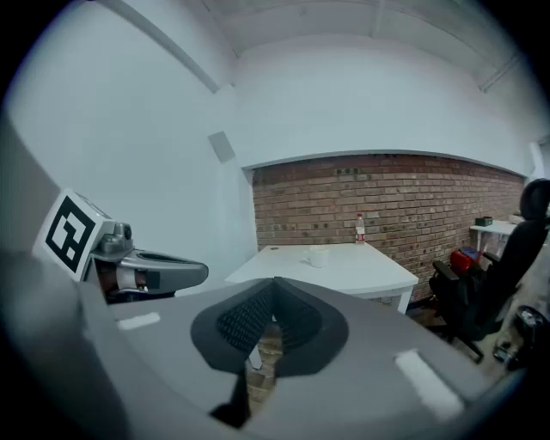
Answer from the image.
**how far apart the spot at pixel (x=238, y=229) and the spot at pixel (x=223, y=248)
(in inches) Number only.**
7.6

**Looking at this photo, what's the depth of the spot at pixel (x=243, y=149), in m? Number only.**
0.979

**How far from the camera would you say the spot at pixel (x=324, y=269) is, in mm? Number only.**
569

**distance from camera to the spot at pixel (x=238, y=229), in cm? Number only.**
96.2

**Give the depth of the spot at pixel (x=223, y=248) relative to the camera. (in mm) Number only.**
946

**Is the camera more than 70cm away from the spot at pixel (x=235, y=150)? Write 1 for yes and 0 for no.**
1

